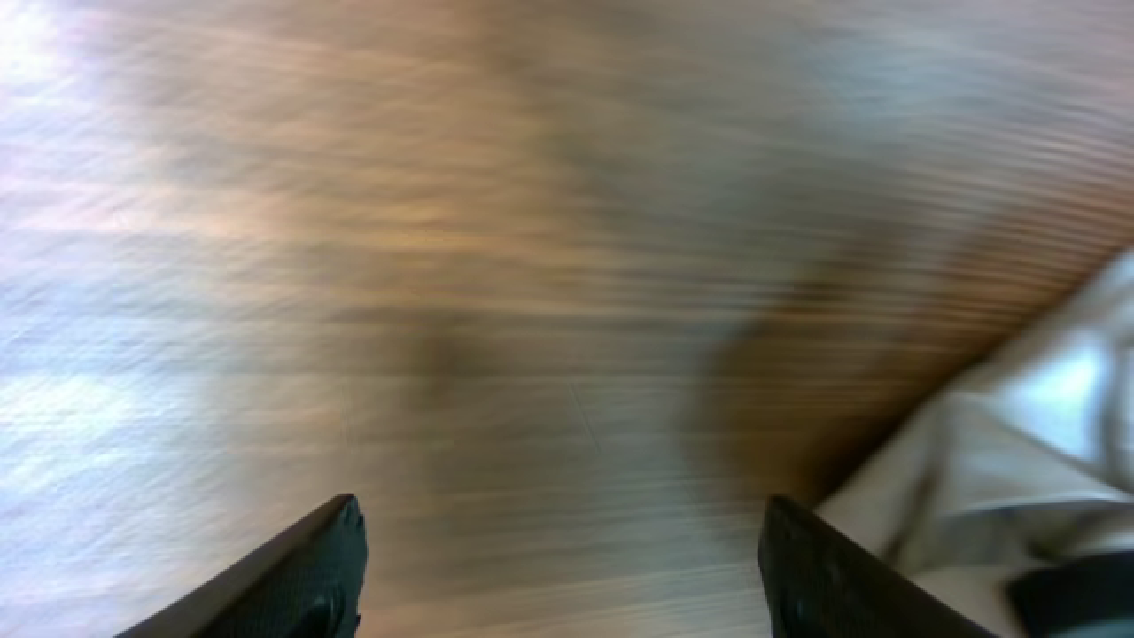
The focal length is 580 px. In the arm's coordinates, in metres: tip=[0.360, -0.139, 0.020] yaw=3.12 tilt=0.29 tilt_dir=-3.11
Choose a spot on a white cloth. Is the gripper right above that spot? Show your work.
White cloth: pixel (994, 490)
Going straight down, the gripper lands at: (522, 417)
Gap right in the image ~ 0.117 m
Gap up in the image ~ -0.028 m
Image right, in the arm's axes = (cos(yaw), sin(yaw)) = (cos(3.12), sin(3.12)) = (-1.000, 0.022)
Image up, in the arm's axes = (-sin(yaw), cos(yaw)) = (-0.022, -1.000)
Move = gap right * image right + gap up * image up = 0.117 * (-1.000, 0.022) + (-0.028) * (-0.022, -1.000) = (-0.116, 0.031) m
Goal = tip + move = (0.360, -0.139) + (-0.116, 0.031) = (0.244, -0.108) m
Length of the move = sqrt((-0.116)**2 + 0.031**2) = 0.120 m
Lined up (within 0.02 m)? 0.120 >= 0.02, so no
